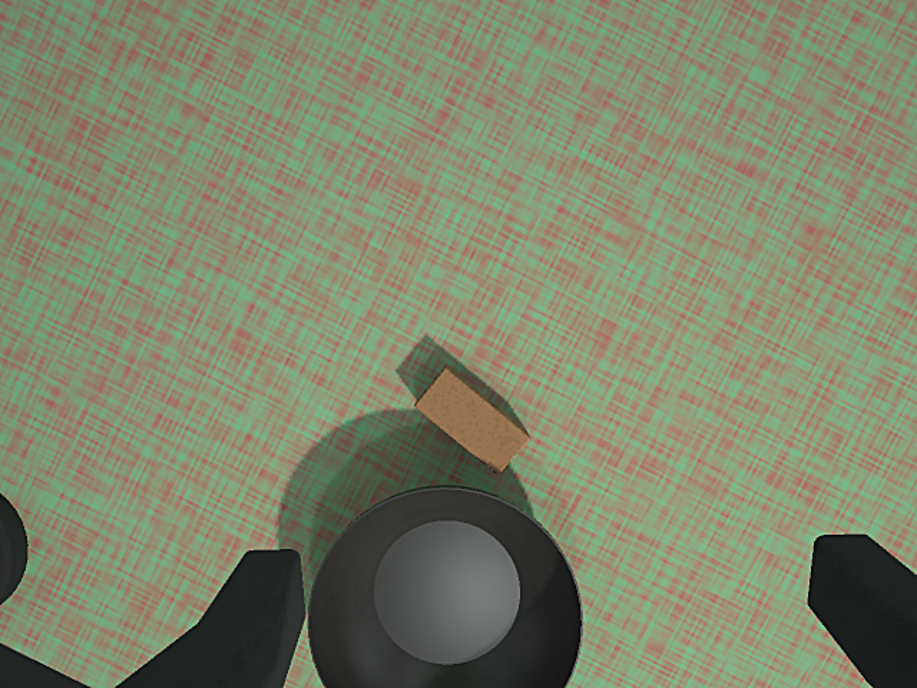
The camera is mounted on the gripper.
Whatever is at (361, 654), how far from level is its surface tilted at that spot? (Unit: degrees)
Around 44 deg.
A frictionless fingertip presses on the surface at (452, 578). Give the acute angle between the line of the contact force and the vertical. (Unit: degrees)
Around 0 deg.
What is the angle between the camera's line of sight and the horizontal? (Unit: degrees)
Around 87 deg.
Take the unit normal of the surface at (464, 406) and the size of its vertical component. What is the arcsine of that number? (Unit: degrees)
Around 90 deg.
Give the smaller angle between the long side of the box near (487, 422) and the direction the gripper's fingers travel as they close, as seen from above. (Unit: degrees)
Around 41 deg.
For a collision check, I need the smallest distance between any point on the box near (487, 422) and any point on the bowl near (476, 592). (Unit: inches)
Around 0.5 inches.
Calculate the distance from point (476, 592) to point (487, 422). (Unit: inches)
Around 4.3 inches.
